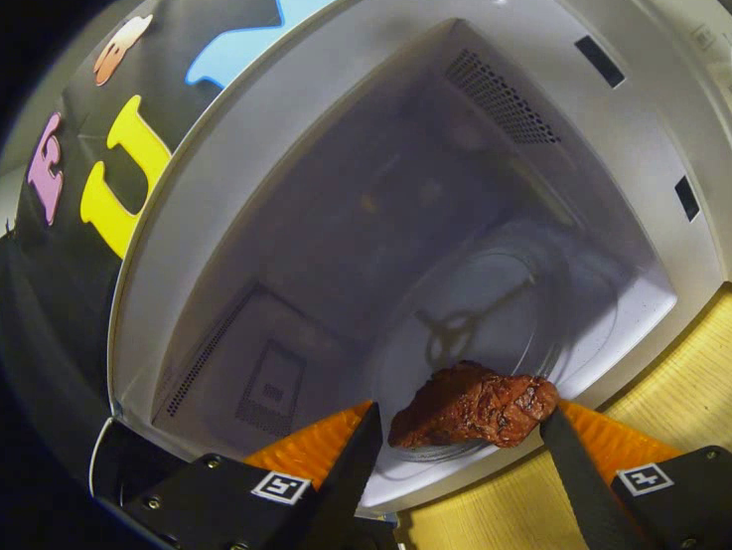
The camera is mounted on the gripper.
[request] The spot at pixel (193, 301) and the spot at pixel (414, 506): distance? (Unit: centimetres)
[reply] 23.7
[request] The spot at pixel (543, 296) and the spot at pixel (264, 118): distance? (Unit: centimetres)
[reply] 19.2
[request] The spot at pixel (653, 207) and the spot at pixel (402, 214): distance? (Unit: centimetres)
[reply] 27.5
